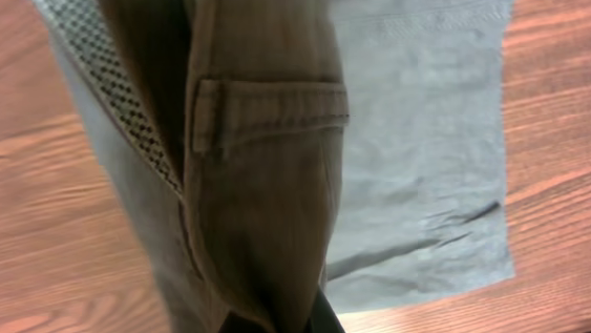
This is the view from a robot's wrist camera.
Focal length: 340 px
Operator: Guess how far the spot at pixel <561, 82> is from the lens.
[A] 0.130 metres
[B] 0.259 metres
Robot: B
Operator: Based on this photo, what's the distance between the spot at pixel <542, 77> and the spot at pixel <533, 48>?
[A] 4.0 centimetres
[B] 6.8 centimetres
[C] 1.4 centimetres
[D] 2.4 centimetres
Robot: D
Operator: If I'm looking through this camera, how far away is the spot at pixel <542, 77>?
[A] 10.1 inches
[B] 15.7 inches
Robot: A
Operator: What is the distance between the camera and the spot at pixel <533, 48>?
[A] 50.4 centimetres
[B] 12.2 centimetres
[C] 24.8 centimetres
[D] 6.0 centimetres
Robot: C
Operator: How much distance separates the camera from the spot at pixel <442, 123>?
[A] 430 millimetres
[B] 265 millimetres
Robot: B
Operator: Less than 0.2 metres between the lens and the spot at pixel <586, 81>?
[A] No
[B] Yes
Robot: A
